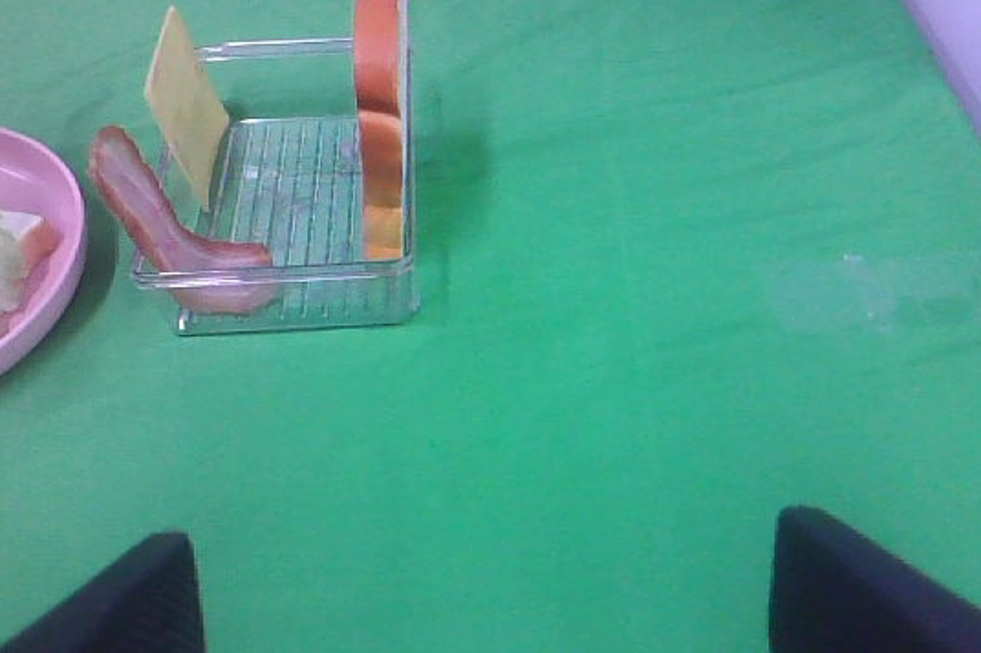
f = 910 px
The bacon strip at x=129, y=185 has a depth from the camera of 16.8 inches.
Lining my fingers up with the bacon strip at x=129, y=185 takes a sideways move of 6.0 inches to the left.
